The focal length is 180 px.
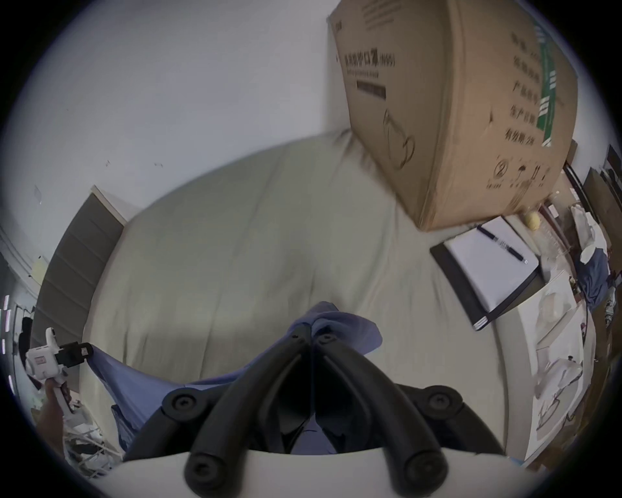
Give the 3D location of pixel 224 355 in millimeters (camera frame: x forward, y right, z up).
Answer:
(255, -146, -179)

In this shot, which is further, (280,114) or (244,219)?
(280,114)

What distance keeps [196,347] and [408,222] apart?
1.560 ft

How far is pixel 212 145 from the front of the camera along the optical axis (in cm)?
65.6

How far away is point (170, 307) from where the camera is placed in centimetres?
33.3

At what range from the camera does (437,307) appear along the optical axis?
0.754 ft

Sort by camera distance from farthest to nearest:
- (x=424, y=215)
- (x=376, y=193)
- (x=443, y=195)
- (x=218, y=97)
(x=218, y=97)
(x=376, y=193)
(x=424, y=215)
(x=443, y=195)

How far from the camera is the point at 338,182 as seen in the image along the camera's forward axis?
445mm

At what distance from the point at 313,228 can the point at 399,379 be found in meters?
0.305

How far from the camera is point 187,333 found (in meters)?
0.289

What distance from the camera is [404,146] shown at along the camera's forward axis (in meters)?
0.289

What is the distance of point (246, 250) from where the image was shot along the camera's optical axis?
37.6 centimetres

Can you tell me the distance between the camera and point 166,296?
1.168ft

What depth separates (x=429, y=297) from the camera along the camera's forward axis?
242 millimetres

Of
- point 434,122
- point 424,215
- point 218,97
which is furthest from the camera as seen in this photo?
point 218,97

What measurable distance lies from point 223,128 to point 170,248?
526 mm

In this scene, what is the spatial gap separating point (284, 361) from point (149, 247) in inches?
29.01

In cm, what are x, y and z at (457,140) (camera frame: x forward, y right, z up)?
(16.4, 19.5, 14.4)

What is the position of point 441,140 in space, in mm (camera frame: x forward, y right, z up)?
(180, 177, 148)

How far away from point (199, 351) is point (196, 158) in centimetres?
81.4

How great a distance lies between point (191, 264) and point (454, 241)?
0.575m

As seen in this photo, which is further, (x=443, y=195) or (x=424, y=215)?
(x=424, y=215)

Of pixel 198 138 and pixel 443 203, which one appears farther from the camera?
pixel 198 138
